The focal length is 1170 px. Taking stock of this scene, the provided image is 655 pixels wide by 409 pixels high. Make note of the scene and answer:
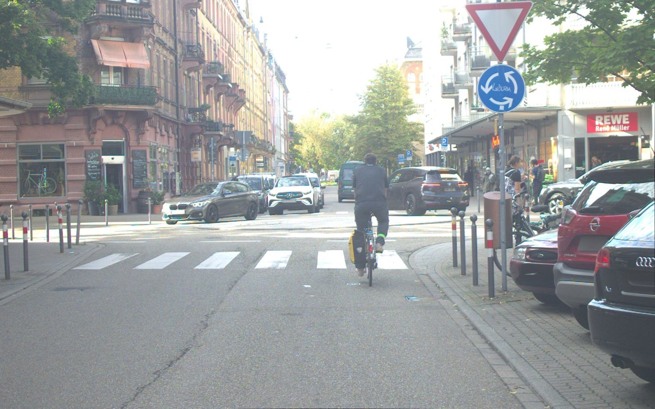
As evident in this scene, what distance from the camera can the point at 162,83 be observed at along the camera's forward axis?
52360 mm

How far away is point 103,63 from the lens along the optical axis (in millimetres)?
48348

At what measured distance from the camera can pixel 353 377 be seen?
899 centimetres

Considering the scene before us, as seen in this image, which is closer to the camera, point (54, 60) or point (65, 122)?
point (54, 60)

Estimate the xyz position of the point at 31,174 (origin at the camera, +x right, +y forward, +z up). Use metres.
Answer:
(-12.12, 48.26, 1.07)

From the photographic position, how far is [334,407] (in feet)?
25.5

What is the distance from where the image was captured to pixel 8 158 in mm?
48170

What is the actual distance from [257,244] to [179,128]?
1297 inches

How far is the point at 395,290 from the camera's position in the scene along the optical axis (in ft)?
51.4

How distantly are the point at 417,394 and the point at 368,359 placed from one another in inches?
59.7

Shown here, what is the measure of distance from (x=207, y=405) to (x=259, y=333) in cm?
367

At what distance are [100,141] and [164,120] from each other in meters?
4.41

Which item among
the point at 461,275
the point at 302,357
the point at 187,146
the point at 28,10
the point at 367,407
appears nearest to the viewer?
the point at 367,407

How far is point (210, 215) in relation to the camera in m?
38.3

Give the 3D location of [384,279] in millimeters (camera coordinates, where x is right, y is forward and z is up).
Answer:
(881, 17241, -1161)

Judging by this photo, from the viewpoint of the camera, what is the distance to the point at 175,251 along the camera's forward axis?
76.6ft

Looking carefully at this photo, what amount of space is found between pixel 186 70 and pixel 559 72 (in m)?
42.0

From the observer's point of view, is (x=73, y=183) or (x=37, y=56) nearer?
(x=37, y=56)

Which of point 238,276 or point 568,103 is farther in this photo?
point 568,103

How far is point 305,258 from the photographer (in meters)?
20.9

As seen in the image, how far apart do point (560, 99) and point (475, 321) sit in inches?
1235

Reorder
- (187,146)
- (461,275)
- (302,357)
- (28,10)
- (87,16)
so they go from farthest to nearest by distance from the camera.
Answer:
(187,146), (87,16), (28,10), (461,275), (302,357)

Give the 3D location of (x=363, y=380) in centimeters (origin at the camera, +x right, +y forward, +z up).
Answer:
(29, 877, -134)
